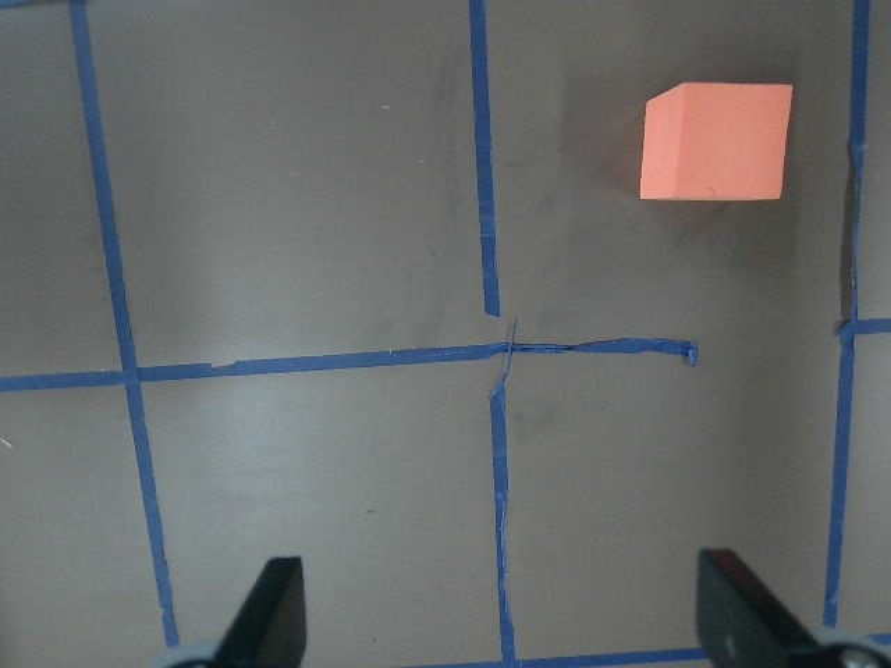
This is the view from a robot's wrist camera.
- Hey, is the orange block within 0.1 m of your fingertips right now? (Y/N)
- N
